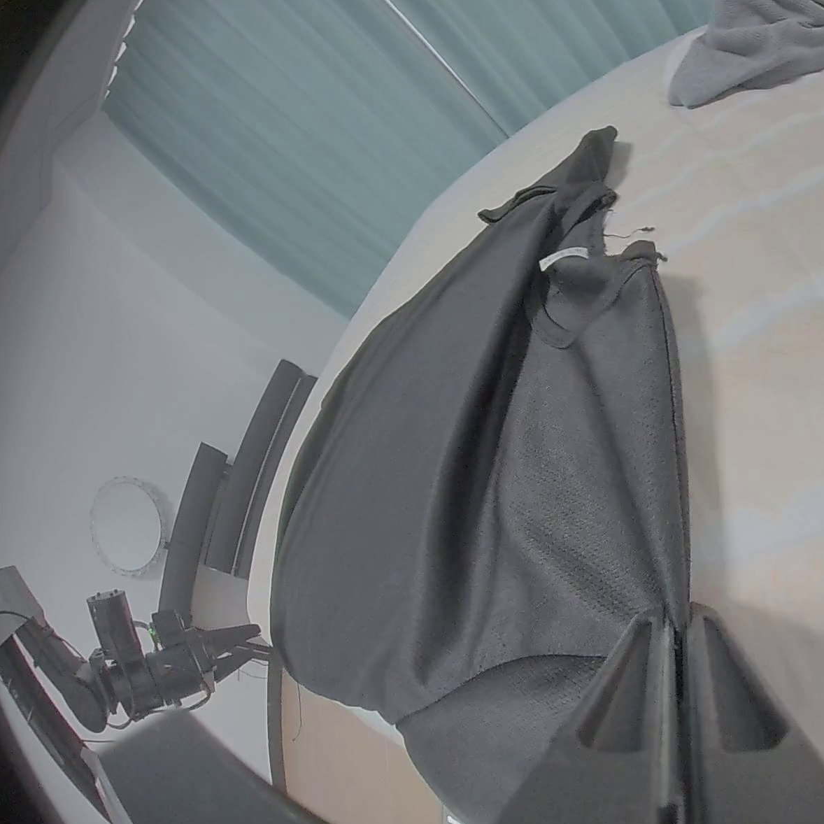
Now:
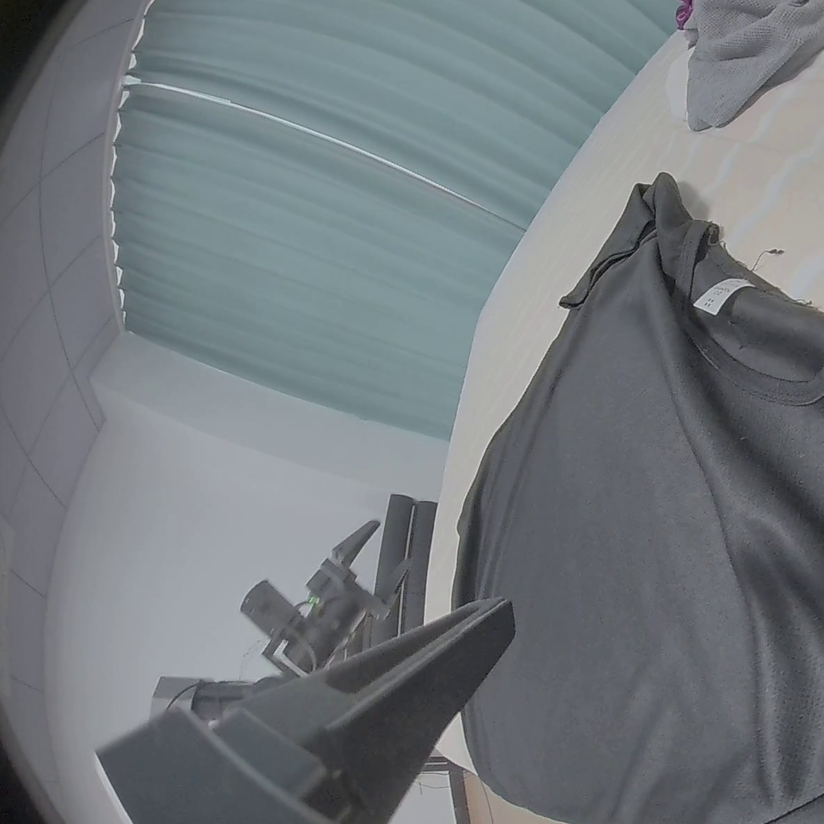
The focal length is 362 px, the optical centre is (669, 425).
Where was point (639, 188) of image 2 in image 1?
[591, 135]
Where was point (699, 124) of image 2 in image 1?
[674, 99]
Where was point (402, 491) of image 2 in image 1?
[293, 359]
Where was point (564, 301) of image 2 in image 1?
[483, 215]
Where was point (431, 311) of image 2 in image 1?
[386, 184]
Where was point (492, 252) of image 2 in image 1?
[469, 148]
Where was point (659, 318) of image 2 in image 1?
[532, 251]
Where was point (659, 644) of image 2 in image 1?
[416, 532]
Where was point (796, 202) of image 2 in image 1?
[690, 189]
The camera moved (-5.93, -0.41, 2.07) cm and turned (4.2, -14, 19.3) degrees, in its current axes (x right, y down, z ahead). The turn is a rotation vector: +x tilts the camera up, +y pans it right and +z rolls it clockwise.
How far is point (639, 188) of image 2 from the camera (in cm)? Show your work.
Match in image 1: (591, 135)
Lens distortion: too large to triangulate
Depth by eye: about 31.8 cm
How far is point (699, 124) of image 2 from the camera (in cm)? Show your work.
Match in image 1: (674, 99)
Lens distortion: too large to triangulate
Depth by eye: about 29.9 cm
